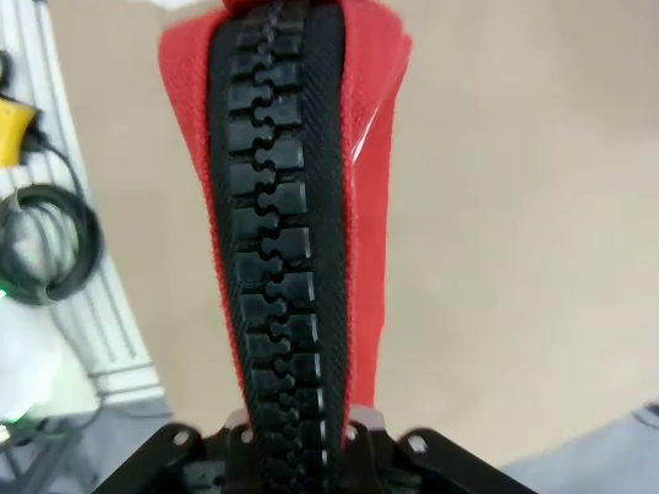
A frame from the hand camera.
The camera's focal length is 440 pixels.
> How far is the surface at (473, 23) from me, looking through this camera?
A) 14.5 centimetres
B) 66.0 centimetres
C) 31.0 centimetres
C
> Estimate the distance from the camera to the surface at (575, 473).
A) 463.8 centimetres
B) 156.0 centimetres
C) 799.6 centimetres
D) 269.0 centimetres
B
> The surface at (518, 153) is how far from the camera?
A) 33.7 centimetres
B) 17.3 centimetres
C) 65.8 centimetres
A
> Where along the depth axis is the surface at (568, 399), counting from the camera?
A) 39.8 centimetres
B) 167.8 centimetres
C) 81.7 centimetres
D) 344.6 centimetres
A
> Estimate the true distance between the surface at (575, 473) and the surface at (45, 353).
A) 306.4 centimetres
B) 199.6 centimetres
B
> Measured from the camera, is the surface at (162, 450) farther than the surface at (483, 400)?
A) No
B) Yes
A
